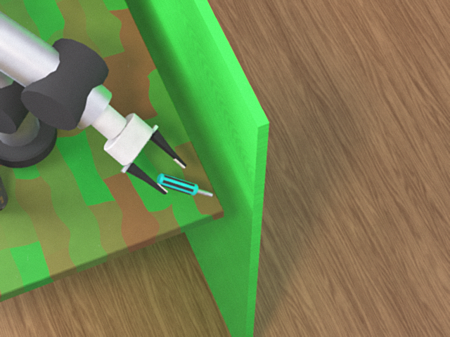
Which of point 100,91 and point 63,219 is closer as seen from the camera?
point 100,91

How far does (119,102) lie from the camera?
2293 mm

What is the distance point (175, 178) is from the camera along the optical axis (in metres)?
2.09

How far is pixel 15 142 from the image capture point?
2.19m

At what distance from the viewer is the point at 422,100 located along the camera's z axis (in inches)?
133.01

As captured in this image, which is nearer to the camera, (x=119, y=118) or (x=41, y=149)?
(x=119, y=118)

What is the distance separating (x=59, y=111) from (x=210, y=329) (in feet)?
4.02

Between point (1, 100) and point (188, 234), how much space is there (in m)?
1.17

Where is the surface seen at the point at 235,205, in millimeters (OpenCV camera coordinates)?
(20, 73, 2365)

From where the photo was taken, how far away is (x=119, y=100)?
229.5 cm

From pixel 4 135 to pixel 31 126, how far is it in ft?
0.18

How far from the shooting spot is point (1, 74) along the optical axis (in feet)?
6.67

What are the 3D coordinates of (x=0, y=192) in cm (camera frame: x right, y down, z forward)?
(-40.3, 4.2, 213.1)

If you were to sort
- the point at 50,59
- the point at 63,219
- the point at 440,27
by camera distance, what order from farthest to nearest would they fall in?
the point at 440,27, the point at 63,219, the point at 50,59

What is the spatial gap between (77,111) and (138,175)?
0.17m

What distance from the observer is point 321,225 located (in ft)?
10.48

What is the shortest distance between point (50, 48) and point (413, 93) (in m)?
1.64

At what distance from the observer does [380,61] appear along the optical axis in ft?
11.28

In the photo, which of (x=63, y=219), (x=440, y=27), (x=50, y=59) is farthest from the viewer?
(x=440, y=27)

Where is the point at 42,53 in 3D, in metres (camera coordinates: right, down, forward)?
(-0.301, -0.191, 1.959)

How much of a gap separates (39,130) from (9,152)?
70 millimetres

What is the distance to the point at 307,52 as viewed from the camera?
3452mm

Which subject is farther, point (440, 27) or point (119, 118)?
point (440, 27)
